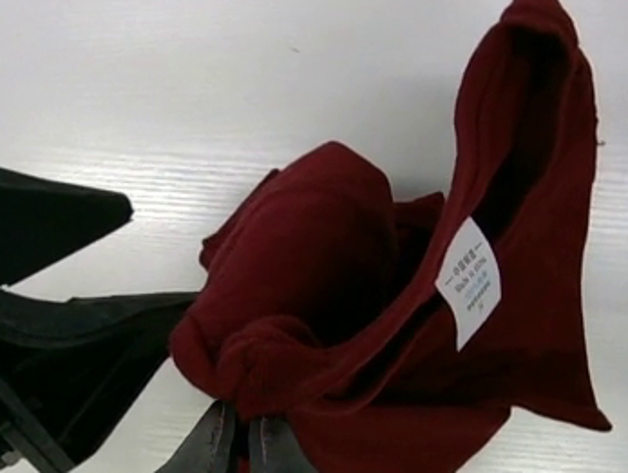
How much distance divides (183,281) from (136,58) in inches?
6.13

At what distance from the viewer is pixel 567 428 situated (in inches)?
18.16

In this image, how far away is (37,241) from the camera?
0.938 feet

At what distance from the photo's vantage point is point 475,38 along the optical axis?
47.2 cm

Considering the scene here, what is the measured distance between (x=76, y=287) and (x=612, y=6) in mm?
395

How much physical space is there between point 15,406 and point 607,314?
37.8cm

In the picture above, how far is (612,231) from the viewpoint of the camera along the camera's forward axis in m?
0.46

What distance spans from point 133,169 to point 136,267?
0.222 feet

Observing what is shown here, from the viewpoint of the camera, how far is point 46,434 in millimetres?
212

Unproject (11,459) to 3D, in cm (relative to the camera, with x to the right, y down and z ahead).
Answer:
(-10.2, 7.5, 22.9)

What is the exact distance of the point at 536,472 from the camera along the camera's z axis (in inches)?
18.25

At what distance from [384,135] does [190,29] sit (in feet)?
0.49

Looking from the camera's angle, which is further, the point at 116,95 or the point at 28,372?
the point at 116,95

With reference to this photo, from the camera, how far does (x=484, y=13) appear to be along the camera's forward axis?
471 millimetres

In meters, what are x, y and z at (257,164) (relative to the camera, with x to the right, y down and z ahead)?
(-0.038, -0.048, 0.488)

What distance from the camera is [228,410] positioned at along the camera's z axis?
13.0 cm

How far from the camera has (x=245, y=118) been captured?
48.9cm

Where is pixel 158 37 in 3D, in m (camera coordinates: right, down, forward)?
(-0.106, -0.134, 0.498)

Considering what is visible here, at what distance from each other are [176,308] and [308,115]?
26.4 centimetres

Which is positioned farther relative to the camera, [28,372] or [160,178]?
[160,178]
